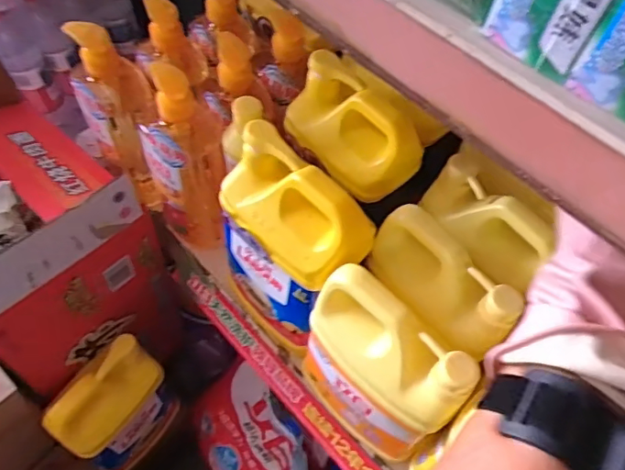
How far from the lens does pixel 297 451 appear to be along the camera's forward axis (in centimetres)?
74.2

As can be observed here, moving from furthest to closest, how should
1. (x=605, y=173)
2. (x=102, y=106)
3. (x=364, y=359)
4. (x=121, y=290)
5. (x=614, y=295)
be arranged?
(x=121, y=290) > (x=102, y=106) > (x=364, y=359) > (x=614, y=295) > (x=605, y=173)

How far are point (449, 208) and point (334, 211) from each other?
0.479 ft

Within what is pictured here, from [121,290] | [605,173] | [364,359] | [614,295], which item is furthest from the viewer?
[121,290]

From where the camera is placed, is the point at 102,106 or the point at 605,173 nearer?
the point at 605,173

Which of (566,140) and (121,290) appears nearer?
(566,140)

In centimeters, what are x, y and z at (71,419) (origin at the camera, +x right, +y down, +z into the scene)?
(-28.9, 22.2, 62.6)

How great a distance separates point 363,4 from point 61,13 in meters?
0.74

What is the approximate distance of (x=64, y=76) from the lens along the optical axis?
0.86 meters

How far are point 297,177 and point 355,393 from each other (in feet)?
0.66

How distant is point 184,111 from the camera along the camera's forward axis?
524 millimetres

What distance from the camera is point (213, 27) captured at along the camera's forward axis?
0.61 m

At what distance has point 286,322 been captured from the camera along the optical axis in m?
0.55

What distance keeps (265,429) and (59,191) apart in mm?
480

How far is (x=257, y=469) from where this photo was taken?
85.0 cm

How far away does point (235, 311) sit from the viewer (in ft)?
2.09

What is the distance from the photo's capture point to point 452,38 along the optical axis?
242 mm

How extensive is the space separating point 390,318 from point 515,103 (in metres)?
0.21

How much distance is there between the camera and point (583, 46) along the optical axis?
213mm

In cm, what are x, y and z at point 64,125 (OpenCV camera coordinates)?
(-41.9, -18.5, 88.0)

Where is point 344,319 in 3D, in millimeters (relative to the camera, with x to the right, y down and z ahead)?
(27, 71, 437)

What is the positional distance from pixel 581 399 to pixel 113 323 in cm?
61.3
